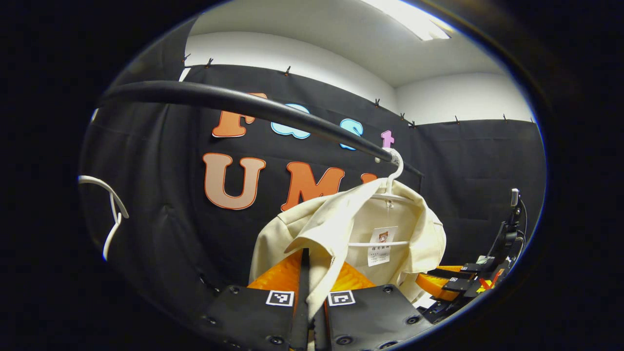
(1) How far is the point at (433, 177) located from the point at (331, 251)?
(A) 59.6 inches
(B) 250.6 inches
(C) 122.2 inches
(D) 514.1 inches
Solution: (A) 59.6 inches
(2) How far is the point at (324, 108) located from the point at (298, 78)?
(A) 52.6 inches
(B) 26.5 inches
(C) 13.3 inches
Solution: (C) 13.3 inches
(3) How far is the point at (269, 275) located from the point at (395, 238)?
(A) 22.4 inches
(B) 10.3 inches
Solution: (B) 10.3 inches
